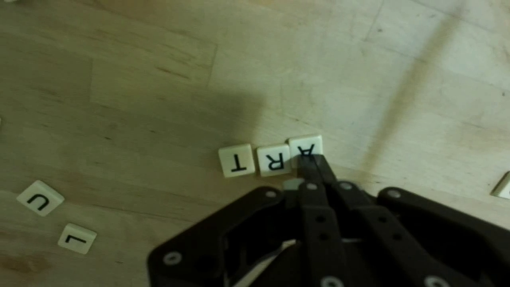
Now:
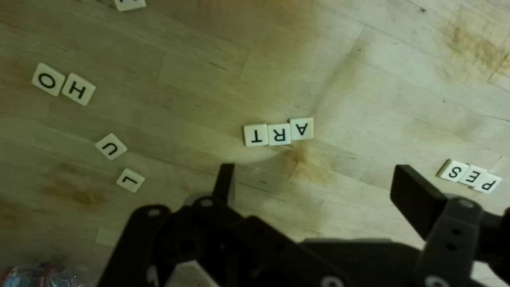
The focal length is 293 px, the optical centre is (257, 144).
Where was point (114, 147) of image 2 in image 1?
[43, 199]
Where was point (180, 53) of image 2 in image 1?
[115, 59]
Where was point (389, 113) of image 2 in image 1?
[426, 117]
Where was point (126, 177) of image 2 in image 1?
[69, 237]
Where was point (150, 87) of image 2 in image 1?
[79, 112]
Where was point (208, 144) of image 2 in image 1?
[177, 181]
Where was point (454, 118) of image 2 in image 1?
out of view
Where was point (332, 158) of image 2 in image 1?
hidden
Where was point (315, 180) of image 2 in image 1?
hidden
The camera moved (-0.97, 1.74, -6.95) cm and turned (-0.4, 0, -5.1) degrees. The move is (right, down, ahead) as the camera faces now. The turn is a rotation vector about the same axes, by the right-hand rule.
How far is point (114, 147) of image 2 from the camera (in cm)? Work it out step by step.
Same point in image 1: (43, 199)
Lens distortion: small
With the camera's turn undone = (43, 199) rotated by (0.4, 0, 5.1) degrees = (39, 178)
Disparity in x = 39 - 114 = -75 px
Pixels from centre = 39 - 257 = -218 px
Depth = (focal length * move right - pixels from centre * move ahead) / disparity = (293 * (-0.97) - (-218) * (-6.95)) / (-75) = (-284.21 - 1515.1) / (-75) = -1799.31 / (-75) = 24.0 cm
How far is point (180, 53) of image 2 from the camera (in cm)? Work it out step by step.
Same point in image 1: (115, 59)
Lens distortion: small
With the camera's turn undone = (115, 59) rotated by (0.4, 0, 5.1) degrees = (123, 44)
Disparity in x = 123 - 180 = -57 px
Pixels from centre = 123 - 257 = -134 px
Depth = (focal length * move right - pixels from centre * move ahead) / disparity = (293 * (-0.97) - (-134) * (-6.95)) / (-57) = (-284.21 - 931.3) / (-57) = -1215.51 / (-57) = 21.3 cm
